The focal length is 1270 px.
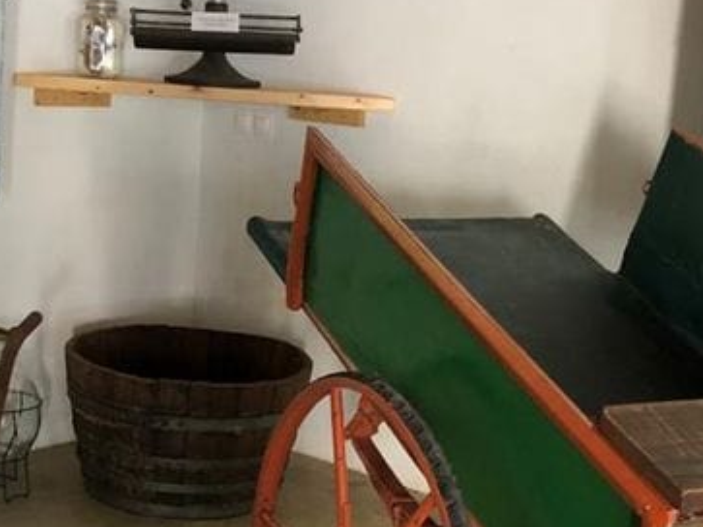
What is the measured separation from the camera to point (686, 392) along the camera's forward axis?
250 cm

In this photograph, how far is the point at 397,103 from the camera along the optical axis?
406cm

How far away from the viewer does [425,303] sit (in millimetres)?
2127

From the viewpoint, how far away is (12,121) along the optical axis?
13.0 feet

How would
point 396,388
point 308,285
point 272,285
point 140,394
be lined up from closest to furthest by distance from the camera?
1. point 396,388
2. point 308,285
3. point 140,394
4. point 272,285

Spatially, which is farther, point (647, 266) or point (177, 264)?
point (177, 264)

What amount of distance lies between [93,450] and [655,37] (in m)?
2.02

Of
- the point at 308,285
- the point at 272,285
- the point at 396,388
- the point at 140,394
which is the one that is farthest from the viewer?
the point at 272,285

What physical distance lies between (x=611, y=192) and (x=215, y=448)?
53.7 inches

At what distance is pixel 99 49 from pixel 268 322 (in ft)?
3.63

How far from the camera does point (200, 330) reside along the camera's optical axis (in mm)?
4186

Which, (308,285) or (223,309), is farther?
(223,309)

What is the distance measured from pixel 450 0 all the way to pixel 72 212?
54.7 inches

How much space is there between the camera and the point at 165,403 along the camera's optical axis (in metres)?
3.62

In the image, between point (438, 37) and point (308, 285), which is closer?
point (308, 285)

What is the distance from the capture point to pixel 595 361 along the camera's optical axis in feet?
8.38

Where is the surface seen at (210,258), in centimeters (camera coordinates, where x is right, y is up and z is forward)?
(-51, 2, 451)

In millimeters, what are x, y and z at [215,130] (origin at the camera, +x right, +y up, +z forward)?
(-479, 463, 4474)

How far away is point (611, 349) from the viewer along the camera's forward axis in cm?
261

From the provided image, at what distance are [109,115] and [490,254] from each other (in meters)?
1.77

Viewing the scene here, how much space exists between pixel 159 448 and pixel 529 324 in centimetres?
145

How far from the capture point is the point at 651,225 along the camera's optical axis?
286 centimetres

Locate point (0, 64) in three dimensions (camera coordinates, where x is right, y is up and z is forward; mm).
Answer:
(-1017, 574, 3665)
